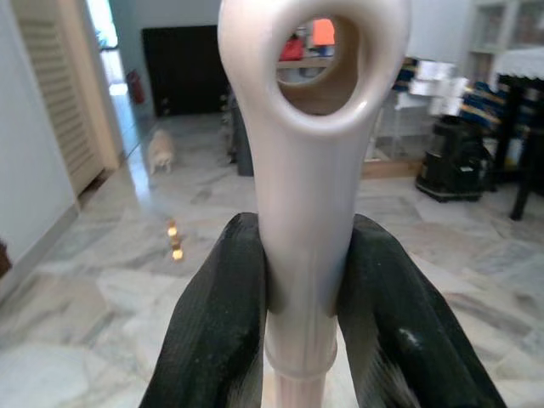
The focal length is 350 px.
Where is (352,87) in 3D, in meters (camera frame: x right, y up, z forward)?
(0.014, 0.022, 0.065)

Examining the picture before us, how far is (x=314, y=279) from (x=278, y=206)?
0.066 ft

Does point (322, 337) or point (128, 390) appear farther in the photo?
point (128, 390)

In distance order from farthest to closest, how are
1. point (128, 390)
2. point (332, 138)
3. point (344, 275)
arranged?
point (128, 390) > point (344, 275) > point (332, 138)

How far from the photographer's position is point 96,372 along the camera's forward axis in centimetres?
98.6

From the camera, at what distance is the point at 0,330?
3.723ft

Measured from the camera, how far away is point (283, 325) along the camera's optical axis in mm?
89

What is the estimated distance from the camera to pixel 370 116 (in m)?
0.062

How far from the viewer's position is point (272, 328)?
0.305 ft

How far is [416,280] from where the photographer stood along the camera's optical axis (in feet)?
0.223

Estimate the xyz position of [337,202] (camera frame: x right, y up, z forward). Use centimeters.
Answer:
(1.2, 0.0, 6.7)

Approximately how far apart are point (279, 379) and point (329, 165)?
8.3 centimetres

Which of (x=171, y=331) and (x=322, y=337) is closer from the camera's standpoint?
(x=171, y=331)

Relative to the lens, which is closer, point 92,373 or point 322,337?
point 322,337

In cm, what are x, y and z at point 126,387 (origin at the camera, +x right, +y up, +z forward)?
(-41.3, -50.8, 94.9)

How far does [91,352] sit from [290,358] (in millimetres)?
1175

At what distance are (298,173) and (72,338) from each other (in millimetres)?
1293

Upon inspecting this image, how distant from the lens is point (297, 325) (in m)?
0.088

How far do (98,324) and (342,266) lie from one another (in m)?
1.283

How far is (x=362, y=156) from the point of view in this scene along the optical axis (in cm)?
6.6

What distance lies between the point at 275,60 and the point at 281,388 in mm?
106

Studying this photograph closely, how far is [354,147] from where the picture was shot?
63 mm

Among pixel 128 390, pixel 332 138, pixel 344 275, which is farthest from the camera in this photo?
pixel 128 390
